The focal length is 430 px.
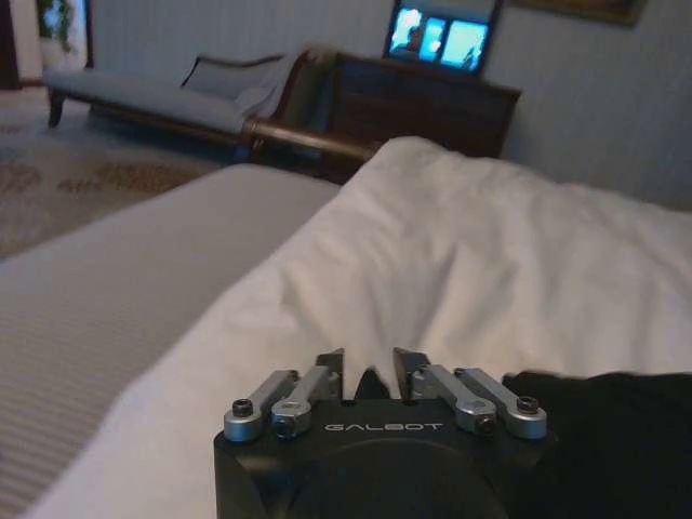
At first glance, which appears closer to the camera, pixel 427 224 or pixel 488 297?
pixel 488 297

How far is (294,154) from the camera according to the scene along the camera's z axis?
129.03 inches

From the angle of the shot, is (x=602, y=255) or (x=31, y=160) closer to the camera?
(x=602, y=255)

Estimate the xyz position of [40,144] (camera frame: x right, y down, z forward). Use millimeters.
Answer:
(-1894, -745, 2605)

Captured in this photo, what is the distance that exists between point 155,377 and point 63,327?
39.3 centimetres

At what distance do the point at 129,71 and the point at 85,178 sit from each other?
1616 mm

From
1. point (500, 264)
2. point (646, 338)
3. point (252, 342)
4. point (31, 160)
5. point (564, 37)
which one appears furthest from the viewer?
point (564, 37)

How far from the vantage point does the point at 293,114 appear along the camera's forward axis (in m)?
2.741

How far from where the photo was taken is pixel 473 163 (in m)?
1.179

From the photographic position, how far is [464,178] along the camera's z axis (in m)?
1.007

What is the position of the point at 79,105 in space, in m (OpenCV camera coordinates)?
(-2.326, -1.385, 3.662)

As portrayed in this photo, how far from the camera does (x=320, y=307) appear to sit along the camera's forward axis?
324 mm

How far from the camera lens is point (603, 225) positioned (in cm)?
82.3

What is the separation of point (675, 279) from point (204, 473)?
700 mm

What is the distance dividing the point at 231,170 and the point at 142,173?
150.1 cm

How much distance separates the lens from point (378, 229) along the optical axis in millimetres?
489

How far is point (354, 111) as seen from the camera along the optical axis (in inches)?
108.76
